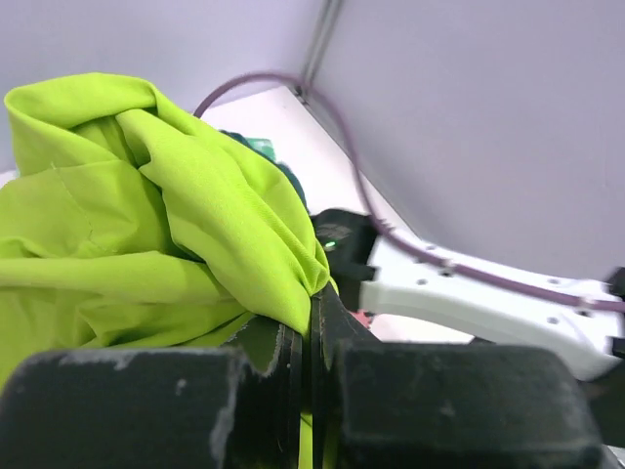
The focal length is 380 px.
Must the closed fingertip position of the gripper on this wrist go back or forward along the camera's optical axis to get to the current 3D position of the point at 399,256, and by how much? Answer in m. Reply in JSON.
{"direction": "forward", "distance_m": 0.163}

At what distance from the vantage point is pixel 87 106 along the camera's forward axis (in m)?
0.11

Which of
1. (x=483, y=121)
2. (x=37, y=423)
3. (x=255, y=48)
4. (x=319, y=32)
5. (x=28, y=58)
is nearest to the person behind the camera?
(x=37, y=423)

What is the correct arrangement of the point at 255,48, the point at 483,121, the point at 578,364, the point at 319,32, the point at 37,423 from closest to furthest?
the point at 37,423
the point at 578,364
the point at 483,121
the point at 255,48
the point at 319,32

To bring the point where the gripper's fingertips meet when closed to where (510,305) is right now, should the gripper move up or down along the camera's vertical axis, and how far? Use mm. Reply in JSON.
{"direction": "down", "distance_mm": 32}

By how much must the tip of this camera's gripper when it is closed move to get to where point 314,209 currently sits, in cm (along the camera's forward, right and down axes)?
(61.9, 0.6, -7.2)

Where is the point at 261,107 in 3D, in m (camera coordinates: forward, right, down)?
(0.858, -0.117, -0.288)

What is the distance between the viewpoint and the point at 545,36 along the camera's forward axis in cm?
53.2

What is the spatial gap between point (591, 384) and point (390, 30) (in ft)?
2.15

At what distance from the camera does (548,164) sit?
60.6 cm

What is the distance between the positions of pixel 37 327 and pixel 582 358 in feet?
1.02

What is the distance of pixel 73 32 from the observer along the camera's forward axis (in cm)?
49.9

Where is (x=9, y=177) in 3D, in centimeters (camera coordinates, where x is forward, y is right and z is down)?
(61.0, -48.9, -9.5)

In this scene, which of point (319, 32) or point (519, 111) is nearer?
point (519, 111)

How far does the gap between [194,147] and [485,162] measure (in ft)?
2.21

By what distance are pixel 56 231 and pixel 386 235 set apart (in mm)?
252

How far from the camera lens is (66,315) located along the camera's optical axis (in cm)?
12.3

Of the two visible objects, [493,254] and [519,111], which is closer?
[519,111]

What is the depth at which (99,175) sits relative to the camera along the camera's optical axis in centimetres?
11.2

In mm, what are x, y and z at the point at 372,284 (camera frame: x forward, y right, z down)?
(295, 45, 37)

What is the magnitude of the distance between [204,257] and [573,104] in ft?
2.05

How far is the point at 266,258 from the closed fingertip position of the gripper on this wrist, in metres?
0.05

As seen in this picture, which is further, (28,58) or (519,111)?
(519,111)

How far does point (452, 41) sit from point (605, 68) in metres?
0.23

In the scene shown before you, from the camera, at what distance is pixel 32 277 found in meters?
0.11

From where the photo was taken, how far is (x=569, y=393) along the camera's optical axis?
0.104ft

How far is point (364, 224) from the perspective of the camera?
0.34 m
